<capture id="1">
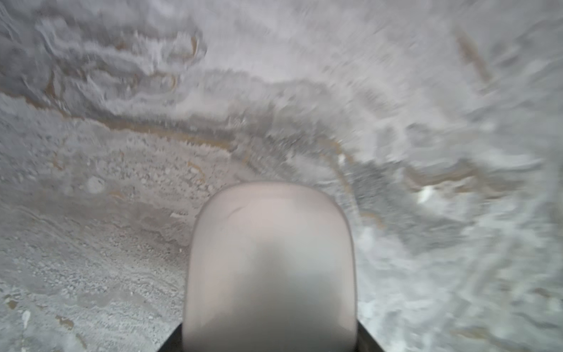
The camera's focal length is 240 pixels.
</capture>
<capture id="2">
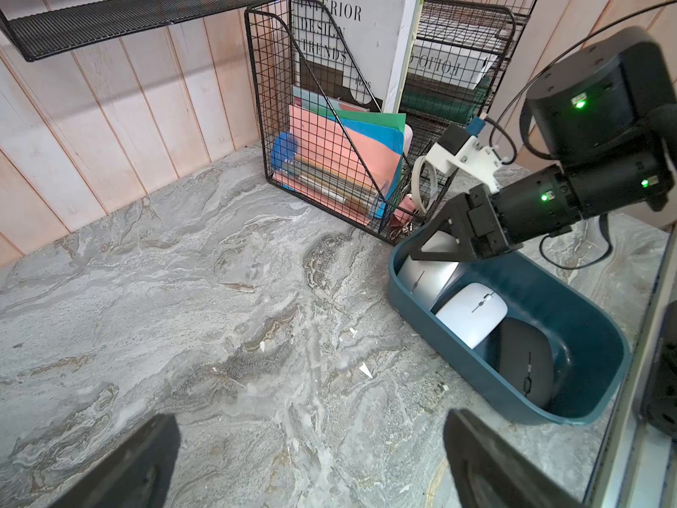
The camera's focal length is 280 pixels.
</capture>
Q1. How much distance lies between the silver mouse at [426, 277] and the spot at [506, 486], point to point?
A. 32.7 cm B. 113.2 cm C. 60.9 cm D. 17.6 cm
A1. A

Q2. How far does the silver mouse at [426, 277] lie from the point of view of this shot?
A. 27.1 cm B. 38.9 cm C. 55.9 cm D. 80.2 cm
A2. B

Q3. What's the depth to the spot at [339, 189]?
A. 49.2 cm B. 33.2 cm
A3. A

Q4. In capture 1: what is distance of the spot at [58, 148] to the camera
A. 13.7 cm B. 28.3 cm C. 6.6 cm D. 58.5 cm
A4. A

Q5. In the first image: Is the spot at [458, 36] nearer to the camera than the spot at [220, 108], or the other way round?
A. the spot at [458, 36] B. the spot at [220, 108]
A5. B

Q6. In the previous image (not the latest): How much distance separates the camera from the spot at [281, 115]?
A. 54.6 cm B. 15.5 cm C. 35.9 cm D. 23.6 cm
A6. B

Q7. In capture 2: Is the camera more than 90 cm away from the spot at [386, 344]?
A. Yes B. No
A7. B

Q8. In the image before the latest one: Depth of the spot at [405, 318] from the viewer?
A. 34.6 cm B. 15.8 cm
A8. B

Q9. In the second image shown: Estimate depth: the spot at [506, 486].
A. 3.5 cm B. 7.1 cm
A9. B

